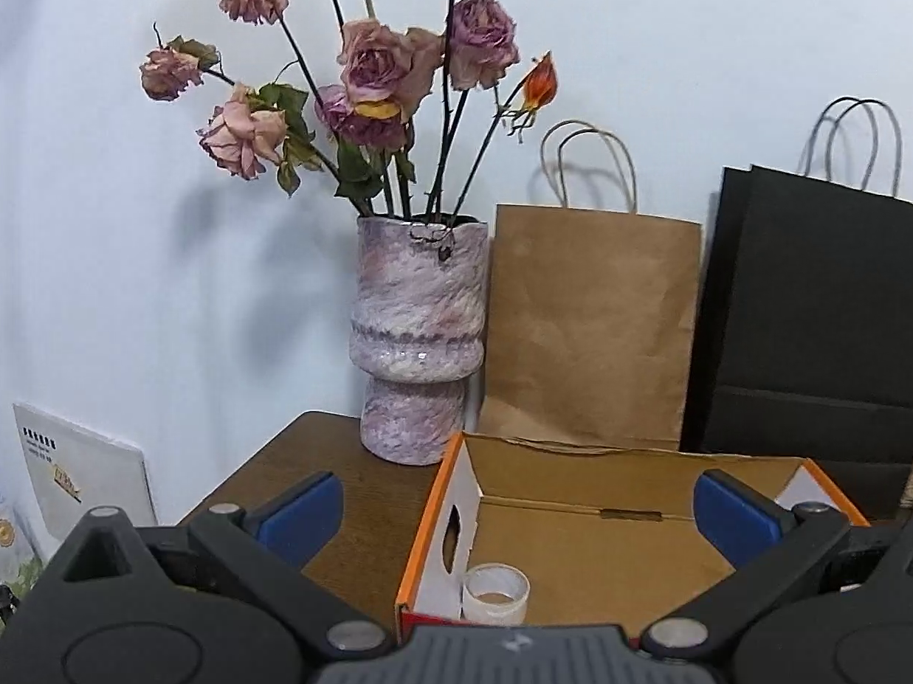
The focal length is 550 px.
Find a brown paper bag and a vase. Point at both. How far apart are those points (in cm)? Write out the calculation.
Brown paper bag: at (590, 330), depth ≈ 53.0 cm
Vase: at (418, 321), depth ≈ 48.3 cm
Difference across the image ≈ 15.8 cm
Depth difference = 53.0 − 48.3 = 4.7 cm
Straight-line distance = √(difference across the image² + depth difference²) = √(15.8² + 4.7²) = 16.5 cm
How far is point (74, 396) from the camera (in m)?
0.73
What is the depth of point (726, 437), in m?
0.49
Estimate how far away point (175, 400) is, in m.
0.70
